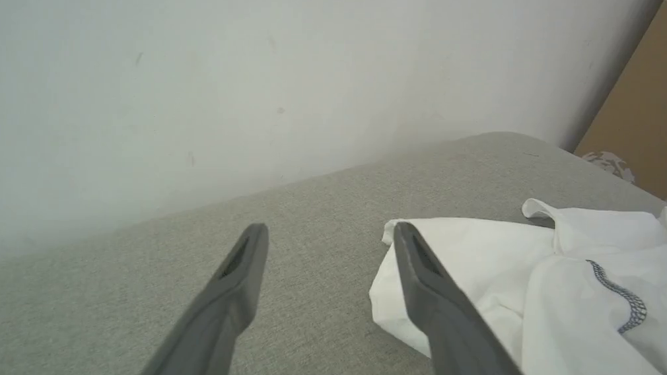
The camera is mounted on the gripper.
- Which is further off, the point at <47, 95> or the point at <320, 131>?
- The point at <320, 131>
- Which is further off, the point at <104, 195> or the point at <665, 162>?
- The point at <665, 162>
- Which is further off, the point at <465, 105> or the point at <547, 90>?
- The point at <547, 90>
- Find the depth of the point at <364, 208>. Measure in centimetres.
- 33.8 centimetres
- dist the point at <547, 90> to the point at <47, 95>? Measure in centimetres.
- 90.9 centimetres
